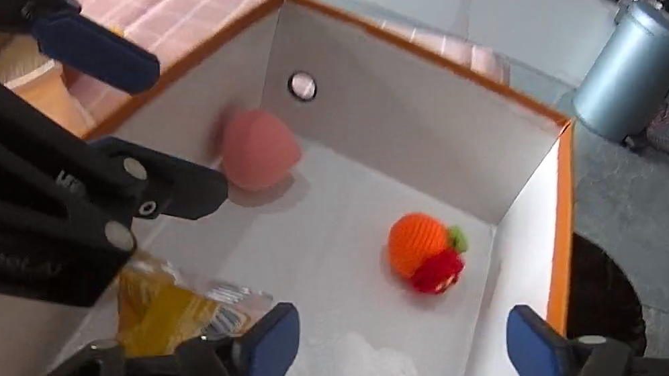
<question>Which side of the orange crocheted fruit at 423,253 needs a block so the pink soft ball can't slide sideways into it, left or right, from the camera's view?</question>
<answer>left</answer>
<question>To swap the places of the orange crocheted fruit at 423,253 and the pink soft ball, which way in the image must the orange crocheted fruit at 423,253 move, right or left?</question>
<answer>left</answer>
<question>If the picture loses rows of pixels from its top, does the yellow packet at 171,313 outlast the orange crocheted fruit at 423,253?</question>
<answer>yes</answer>
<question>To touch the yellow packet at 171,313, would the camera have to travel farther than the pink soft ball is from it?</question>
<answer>no</answer>
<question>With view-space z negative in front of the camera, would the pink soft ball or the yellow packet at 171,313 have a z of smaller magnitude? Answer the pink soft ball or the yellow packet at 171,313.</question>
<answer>the yellow packet</answer>
